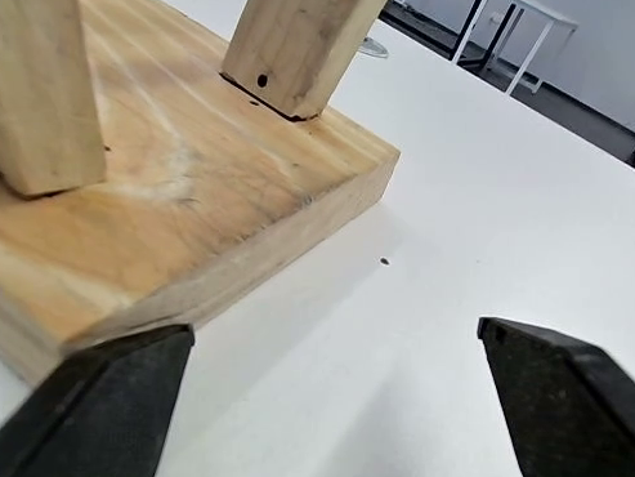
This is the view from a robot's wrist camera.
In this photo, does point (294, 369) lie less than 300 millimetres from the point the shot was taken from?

yep

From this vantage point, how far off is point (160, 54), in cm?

approx. 19.0 centimetres

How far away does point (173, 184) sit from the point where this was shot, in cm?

approx. 11.7 centimetres

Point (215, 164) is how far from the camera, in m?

approx. 0.132 metres

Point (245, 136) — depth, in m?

approx. 0.156 metres

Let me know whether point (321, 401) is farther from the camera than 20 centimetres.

nope

